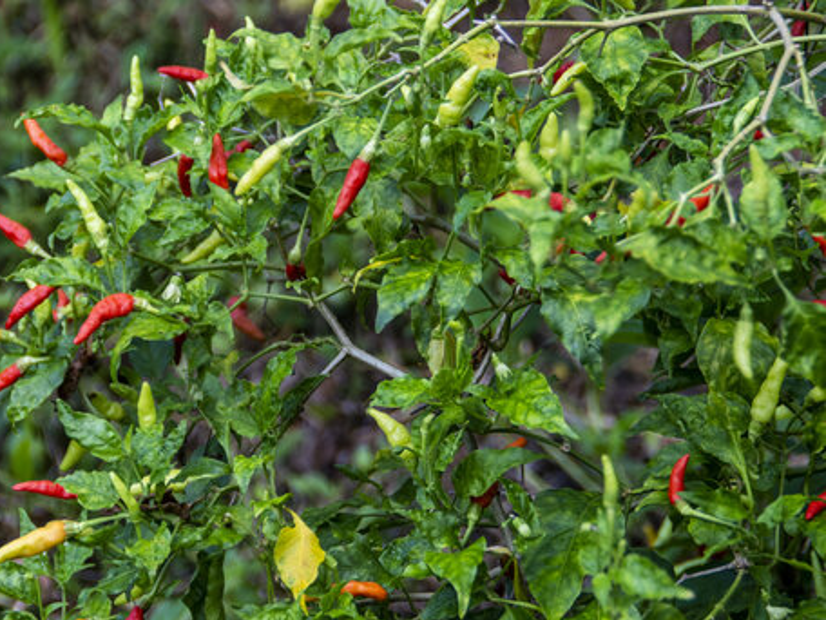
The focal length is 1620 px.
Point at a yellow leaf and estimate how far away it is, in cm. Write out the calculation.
Position in the image: (297, 557)
Endpoints: (290, 510), (307, 613)
Span in the image = sqrt((307 - 290)^2 + (613 - 510)^2) = 104 px
Actual span ≈ 4.5 cm
Distance from the camera = focal length * actual span / span in the image = 1620 * 4.5 / 104 = 70.1 cm
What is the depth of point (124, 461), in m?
0.728
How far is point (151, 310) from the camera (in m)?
0.717
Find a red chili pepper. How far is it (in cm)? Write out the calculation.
Position in the image: (44, 488)
Endpoints: (15, 484), (76, 495)
Span in the image = sqrt((76 - 15)^2 + (495 - 484)^2) = 62 px
Actual span ≈ 2.9 cm
Distance from the camera = focal length * actual span / span in the image = 1620 * 2.9 / 62 = 75.8 cm
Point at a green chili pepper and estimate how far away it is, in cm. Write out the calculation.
Position in the image: (91, 218)
Endpoints: (71, 180), (107, 251)
Span in the image = sqrt((107 - 71)^2 + (251 - 180)^2) = 80 px
Actual span ≈ 3.6 cm
Distance from the camera = focal length * actual span / span in the image = 1620 * 3.6 / 80 = 72.9 cm
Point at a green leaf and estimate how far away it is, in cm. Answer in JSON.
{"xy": [562, 550], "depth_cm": 67.7}
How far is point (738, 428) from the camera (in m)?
0.678
